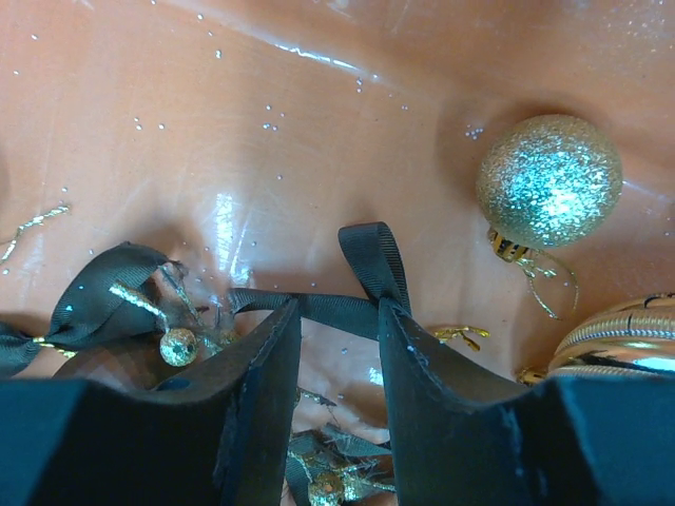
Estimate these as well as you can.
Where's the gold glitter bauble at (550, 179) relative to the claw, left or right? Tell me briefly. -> The lateral correction needed for the gold glitter bauble at (550, 179) is to the right.
